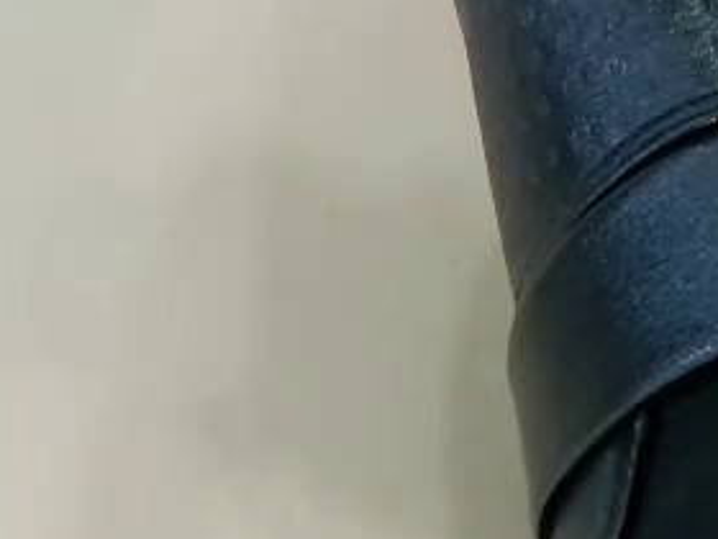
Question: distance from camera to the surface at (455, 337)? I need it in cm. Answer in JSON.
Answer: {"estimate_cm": 37.3}

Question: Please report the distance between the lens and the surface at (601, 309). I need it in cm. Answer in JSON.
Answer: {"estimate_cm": 8.9}

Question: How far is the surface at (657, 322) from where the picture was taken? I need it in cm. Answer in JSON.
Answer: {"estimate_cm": 8.2}

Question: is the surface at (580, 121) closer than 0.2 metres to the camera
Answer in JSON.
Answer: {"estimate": true}

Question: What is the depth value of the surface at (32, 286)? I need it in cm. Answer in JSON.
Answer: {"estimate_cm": 40.0}

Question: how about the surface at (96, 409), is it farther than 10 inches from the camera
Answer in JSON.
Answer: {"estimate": true}

